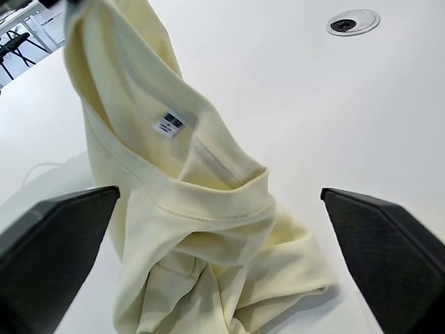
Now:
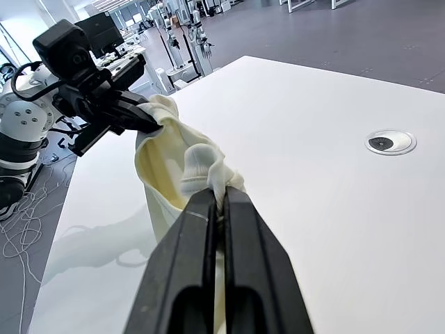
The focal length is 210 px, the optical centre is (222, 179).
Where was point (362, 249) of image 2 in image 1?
[328, 129]
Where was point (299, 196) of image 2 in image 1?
[259, 94]
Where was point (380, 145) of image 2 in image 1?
[343, 27]
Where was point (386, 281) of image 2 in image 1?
[355, 153]
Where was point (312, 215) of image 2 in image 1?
[274, 109]
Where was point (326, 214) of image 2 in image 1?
[289, 105]
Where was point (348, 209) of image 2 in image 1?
[312, 95]
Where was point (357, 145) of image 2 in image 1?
[321, 33]
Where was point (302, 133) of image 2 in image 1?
[258, 31]
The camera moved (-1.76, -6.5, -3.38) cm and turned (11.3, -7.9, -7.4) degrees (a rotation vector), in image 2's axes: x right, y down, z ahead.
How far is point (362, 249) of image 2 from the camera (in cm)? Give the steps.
In image 1: (328, 129)
Lens distortion: small
With the camera's turn undone = (328, 129) rotated by (-11.3, 7.9, 7.4) degrees = (368, 186)
Parallax in y = 186 - 249 = -63 px
Pixels from centre = 186 - 179 = 7 px
Depth = (focal length · move down - pixels from centre · move ahead) / parallax = (210 · (-6.5) - 7 · (-3.38)) / (-63) = (-1365 - (-23.66)) / (-63) = -1341.34 / (-63) = 21.3 cm
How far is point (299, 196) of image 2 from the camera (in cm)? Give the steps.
In image 1: (259, 94)
Lens distortion: small
With the camera's turn undone = (259, 94) rotated by (-11.3, 7.9, 7.4) degrees = (295, 144)
Parallax in y = 144 - 196 = -52 px
Pixels from centre = 144 - 179 = -35 px
Depth = (focal length · move down - pixels from centre · move ahead) / parallax = (210 · (-6.5) - (-35) · (-3.38)) / (-52) = (-1365 - 118.3) / (-52) = -1483.3 / (-52) = 28.5 cm
